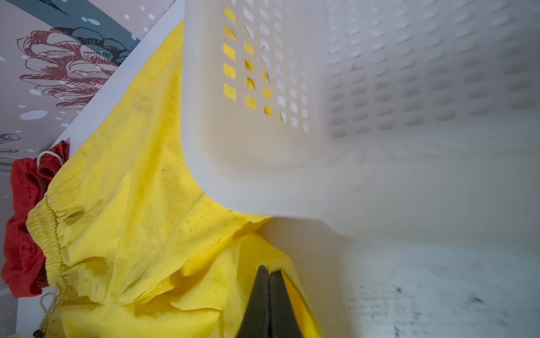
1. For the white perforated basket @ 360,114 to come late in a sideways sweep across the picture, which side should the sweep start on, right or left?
left
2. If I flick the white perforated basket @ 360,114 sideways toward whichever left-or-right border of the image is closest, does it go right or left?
right
